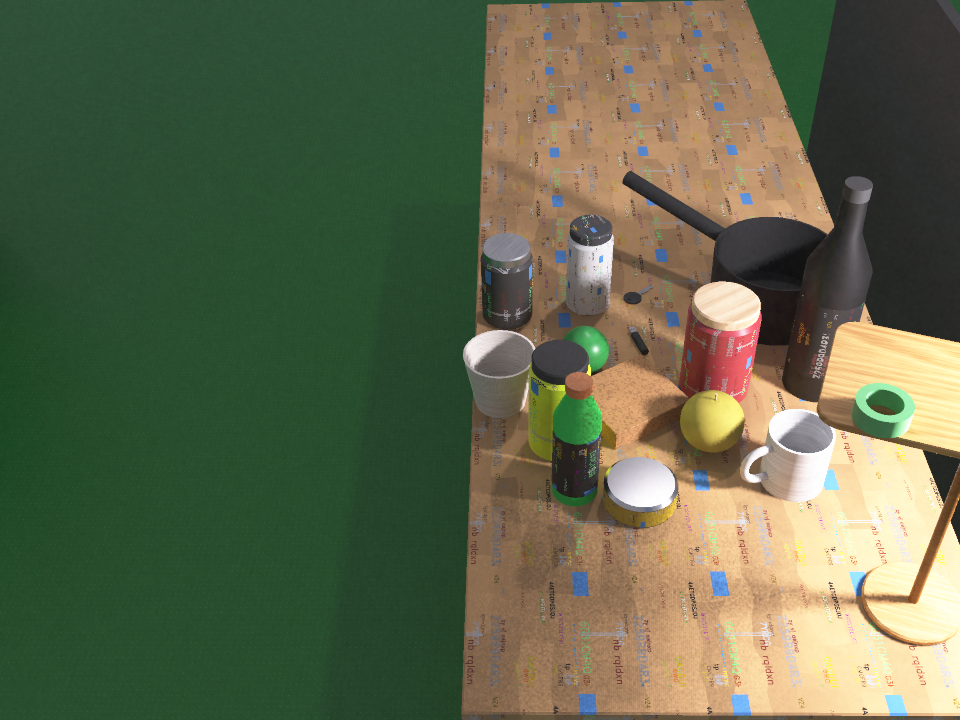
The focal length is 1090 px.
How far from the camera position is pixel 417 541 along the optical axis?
7.553ft

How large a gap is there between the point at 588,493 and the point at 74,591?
1401mm

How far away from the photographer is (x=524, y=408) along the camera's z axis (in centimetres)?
139.0

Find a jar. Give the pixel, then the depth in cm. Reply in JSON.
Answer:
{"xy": [507, 281], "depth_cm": 144.6}

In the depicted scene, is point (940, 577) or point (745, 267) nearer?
point (940, 577)

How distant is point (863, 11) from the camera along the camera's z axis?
2129 millimetres

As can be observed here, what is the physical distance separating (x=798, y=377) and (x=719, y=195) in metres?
0.470

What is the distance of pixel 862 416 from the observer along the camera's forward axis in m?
0.925

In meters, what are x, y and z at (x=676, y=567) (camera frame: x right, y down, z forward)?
(0.216, 0.228, 1.196)

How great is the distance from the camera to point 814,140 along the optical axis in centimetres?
248.4

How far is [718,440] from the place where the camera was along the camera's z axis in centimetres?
128.2

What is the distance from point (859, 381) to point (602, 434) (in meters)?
0.419

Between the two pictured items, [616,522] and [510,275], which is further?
[510,275]

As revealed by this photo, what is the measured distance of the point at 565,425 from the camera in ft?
3.897

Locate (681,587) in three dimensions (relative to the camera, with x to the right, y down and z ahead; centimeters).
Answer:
(21.8, 24.6, 117.5)

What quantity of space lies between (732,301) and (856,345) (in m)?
0.307

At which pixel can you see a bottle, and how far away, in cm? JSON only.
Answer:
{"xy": [829, 293], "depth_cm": 127.2}

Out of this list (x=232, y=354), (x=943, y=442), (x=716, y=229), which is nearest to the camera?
(x=943, y=442)

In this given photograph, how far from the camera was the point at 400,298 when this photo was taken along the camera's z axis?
2.927m
